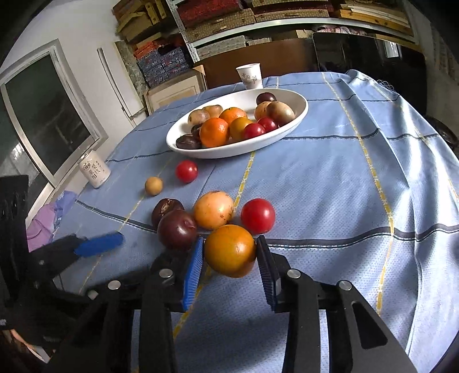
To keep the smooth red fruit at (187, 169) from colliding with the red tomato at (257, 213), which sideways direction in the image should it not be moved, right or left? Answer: Right
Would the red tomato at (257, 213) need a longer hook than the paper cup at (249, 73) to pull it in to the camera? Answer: No
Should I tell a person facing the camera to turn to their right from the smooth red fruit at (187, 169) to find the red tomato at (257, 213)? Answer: No
